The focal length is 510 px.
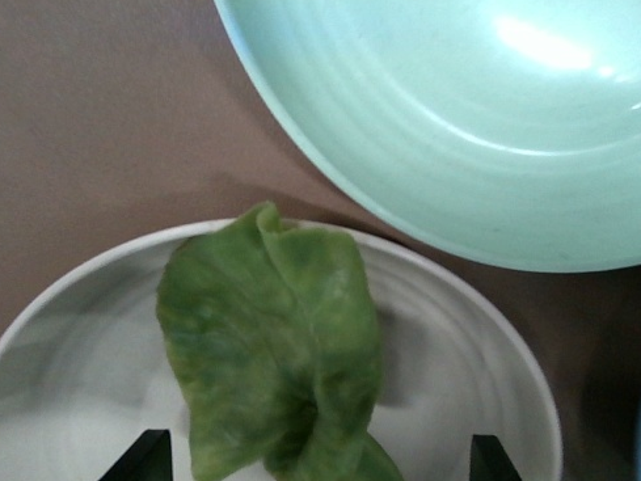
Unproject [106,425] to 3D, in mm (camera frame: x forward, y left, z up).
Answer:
(183, 76, -66)

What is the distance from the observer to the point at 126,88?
0.157 m

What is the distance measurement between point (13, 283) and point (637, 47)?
209 mm

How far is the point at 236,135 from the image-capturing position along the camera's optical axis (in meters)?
0.160

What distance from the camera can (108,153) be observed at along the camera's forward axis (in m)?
0.163

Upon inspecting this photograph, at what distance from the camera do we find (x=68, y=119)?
16.0 centimetres

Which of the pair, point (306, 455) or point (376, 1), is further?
point (306, 455)

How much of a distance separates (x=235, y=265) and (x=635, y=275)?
5.39 inches

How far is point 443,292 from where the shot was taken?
0.504ft

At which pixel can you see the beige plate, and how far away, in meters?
(63, 366), 0.171 meters

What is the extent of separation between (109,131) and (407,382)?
0.419 ft

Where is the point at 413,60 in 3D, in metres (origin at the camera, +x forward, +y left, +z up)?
(0.142, -0.026, 0.050)

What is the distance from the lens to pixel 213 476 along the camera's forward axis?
16.1 cm

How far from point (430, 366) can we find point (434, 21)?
0.109m

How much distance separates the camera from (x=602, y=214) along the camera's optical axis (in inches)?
5.60

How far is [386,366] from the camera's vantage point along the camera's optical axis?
0.176 metres

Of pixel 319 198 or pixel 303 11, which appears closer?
pixel 303 11

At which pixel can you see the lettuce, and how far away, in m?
(278, 366), 0.157 m
